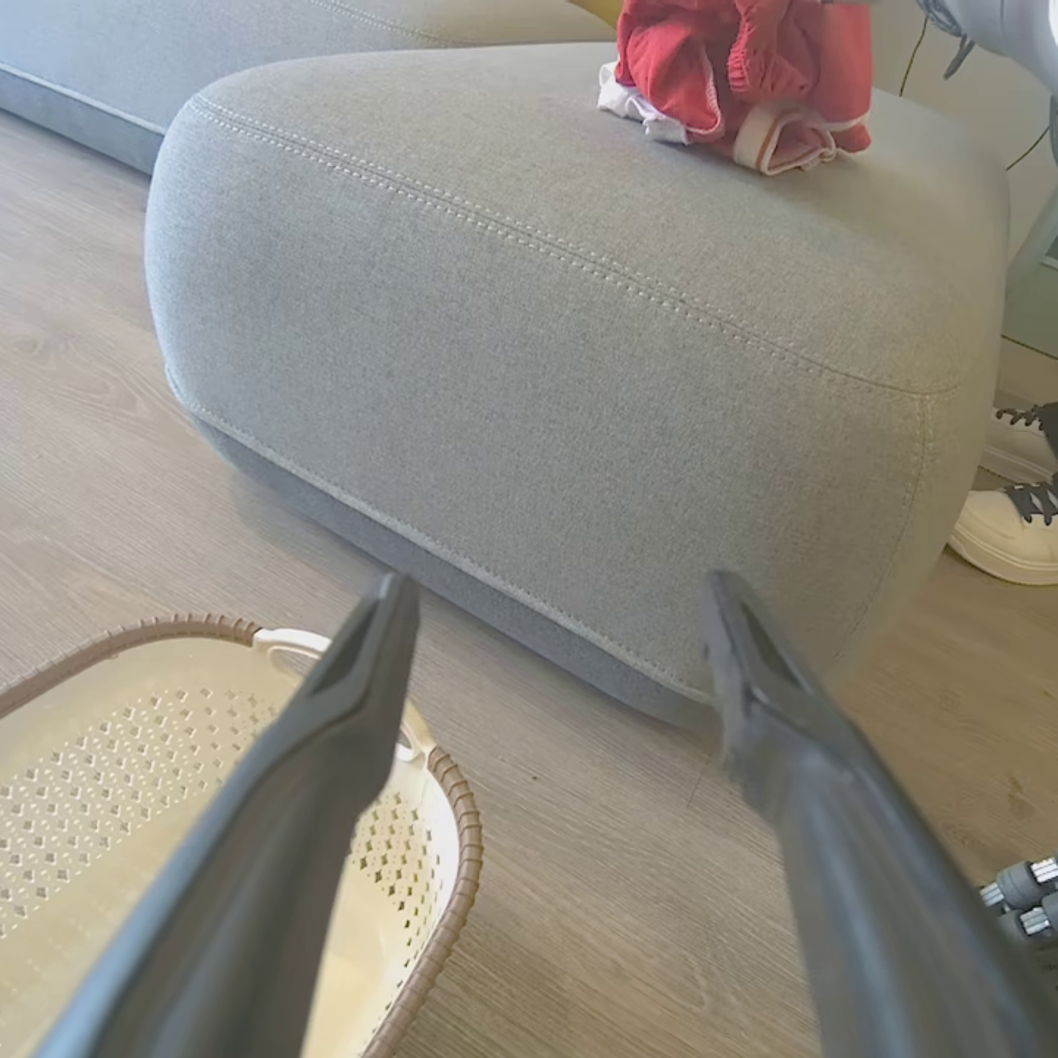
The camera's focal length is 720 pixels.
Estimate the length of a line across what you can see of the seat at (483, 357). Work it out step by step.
True size ≈ 55.3 cm
Endpoints: (150, 299), (982, 444)
Apparent size = √((982 − 150)² + (444 − 299)²) = 845 px
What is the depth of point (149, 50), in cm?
93.1
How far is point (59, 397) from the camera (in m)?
0.706
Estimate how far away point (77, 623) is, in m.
0.524
